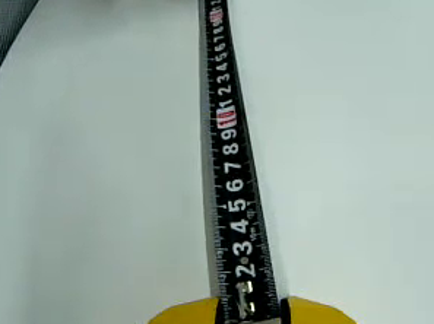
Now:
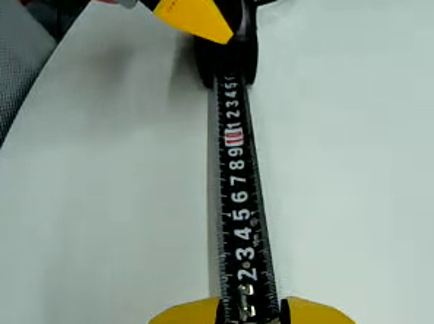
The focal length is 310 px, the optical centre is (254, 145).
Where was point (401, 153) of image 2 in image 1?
[358, 35]
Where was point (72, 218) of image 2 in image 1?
[78, 86]
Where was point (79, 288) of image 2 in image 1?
[82, 135]
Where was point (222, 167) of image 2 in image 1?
[209, 32]
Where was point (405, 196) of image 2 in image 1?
[361, 62]
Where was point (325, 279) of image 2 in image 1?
[294, 112]
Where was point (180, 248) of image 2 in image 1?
[172, 94]
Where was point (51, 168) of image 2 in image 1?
[58, 57]
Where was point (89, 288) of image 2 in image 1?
[91, 133]
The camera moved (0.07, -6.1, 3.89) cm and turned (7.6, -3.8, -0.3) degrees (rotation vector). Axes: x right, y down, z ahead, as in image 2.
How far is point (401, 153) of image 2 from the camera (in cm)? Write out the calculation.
Same point in image 1: (358, 35)
Lens distortion: too large to triangulate
Depth by eye ≈ 18.4 cm
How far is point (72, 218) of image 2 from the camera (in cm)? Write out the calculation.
Same point in image 1: (78, 86)
Lens distortion: too large to triangulate
Depth by eye ≈ 16.3 cm
